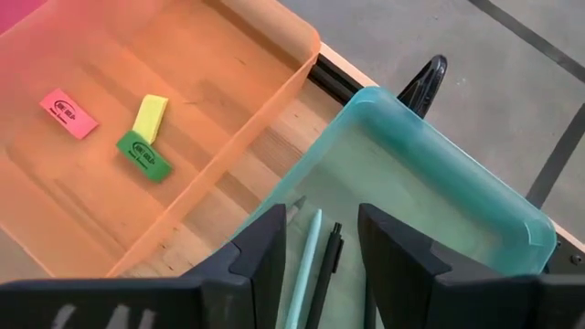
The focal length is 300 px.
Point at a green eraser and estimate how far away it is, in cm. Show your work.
Pixel: (132, 145)
Edges: (124, 136), (164, 176)
Apparent size = √((164 - 124)² + (176 - 136)²) = 57 px
Physical size ≈ 4.9 cm
Depth = focal length · physical size / apparent size = 300 · 4.9 / 57 = 25.8 cm
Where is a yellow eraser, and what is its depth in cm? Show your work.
Pixel: (149, 118)
Edges: (142, 137), (156, 96)
Apparent size = √((156 - 142)² + (137 - 96)²) = 43 px
Physical size ≈ 4.1 cm
Depth = focal length · physical size / apparent size = 300 · 4.1 / 43 = 28.6 cm
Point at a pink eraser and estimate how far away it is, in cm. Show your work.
Pixel: (59, 105)
Edges: (48, 95), (88, 132)
Apparent size = √((88 - 48)² + (132 - 95)²) = 54 px
Physical size ≈ 5.1 cm
Depth = focal length · physical size / apparent size = 300 · 5.1 / 54 = 28.3 cm
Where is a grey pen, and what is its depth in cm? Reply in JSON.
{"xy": [295, 206], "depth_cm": 27.3}
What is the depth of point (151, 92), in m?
0.287
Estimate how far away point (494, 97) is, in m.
1.328
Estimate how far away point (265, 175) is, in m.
0.279
